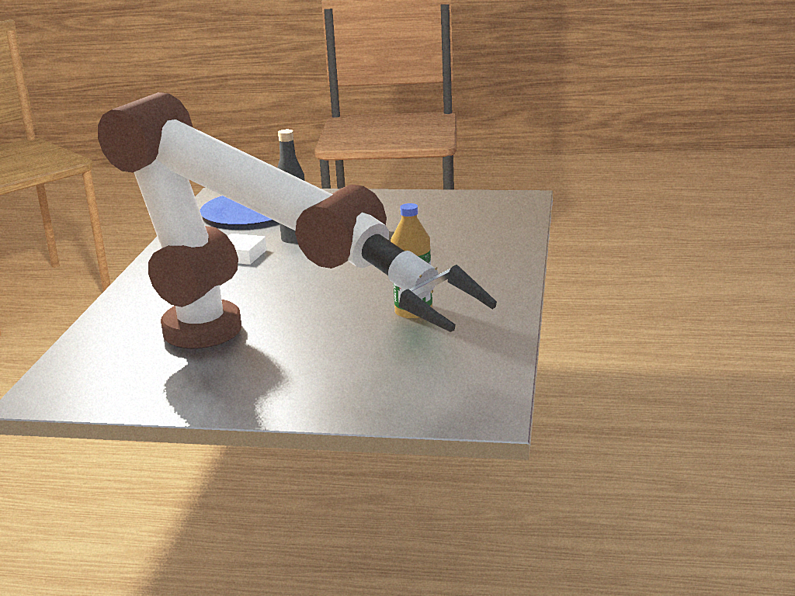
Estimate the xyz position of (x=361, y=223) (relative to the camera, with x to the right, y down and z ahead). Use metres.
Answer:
(-0.057, -0.117, 1.708)

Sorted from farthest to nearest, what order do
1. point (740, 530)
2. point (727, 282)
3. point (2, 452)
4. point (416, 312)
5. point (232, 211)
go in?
point (727, 282) → point (2, 452) → point (232, 211) → point (740, 530) → point (416, 312)

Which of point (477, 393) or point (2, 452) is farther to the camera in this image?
point (2, 452)

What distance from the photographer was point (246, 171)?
1.737m

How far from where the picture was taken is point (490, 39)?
4.518 meters

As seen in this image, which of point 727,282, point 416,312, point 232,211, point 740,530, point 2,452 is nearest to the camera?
point 416,312

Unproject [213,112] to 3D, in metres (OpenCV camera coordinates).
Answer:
(-0.797, -0.804, 4.712)

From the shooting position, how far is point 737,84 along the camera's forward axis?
4.542 m

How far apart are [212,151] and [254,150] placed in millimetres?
3079

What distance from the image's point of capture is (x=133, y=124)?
1.717m

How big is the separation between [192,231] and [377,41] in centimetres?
194.7

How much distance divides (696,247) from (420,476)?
1615 mm

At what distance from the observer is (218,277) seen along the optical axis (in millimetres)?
1839

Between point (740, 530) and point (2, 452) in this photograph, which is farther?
point (2, 452)

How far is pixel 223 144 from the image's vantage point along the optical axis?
1.761 metres

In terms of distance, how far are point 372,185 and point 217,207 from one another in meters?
2.032

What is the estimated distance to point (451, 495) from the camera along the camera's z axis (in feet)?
8.075

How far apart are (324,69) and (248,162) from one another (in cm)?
295.9

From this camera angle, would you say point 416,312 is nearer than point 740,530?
Yes

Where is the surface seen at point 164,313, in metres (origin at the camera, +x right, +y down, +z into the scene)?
(-0.405, 0.026, 1.901)

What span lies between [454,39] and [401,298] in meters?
3.109

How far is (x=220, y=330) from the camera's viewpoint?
1846mm

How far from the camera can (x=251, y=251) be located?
85.54 inches
